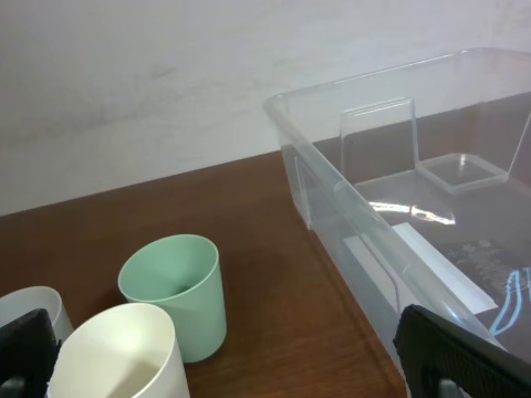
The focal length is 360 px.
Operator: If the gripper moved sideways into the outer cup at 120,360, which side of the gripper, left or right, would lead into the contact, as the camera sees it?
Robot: left
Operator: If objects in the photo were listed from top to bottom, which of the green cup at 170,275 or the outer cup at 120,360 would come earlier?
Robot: the green cup
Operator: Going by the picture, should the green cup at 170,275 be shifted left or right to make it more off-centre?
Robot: left
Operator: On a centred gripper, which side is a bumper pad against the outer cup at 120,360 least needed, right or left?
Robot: right
